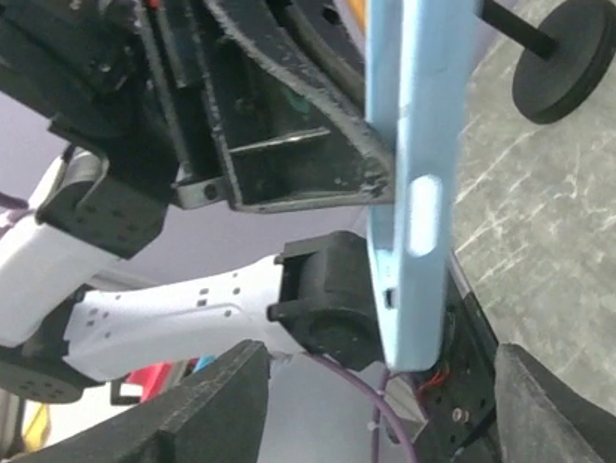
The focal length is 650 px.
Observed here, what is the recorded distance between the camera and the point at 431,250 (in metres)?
0.143

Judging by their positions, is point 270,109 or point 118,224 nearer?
point 270,109

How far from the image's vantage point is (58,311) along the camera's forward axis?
0.551 meters

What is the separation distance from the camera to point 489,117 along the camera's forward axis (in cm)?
60.4

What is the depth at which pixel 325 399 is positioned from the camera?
2.331ft

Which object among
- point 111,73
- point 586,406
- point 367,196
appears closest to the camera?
point 586,406

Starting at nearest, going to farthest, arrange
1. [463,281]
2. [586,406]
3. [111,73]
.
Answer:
1. [586,406]
2. [111,73]
3. [463,281]

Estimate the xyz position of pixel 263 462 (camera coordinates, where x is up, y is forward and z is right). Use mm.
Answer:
(-291, 815, -55)

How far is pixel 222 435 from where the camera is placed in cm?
11.1

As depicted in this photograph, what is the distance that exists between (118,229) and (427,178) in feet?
0.911

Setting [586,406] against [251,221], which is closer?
[586,406]

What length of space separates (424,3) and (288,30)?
127 mm

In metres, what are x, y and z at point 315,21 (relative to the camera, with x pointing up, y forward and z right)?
(0.074, 0.238, 0.004)

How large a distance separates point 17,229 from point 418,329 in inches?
13.55

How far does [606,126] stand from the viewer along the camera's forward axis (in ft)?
1.464

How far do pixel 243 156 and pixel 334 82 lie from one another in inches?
1.79

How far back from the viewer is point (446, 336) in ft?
1.665

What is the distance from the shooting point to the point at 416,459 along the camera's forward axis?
1.650ft

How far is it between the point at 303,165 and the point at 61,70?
141 millimetres

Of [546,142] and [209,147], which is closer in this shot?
[209,147]

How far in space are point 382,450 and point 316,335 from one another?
0.547 feet

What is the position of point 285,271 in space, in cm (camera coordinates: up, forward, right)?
(-2.9, 48.4, -1.5)

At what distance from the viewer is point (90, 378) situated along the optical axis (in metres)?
0.557
